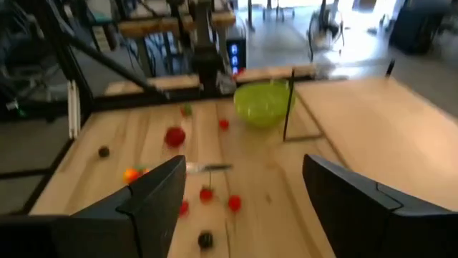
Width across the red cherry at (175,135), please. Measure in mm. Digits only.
46
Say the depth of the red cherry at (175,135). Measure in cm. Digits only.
53.6
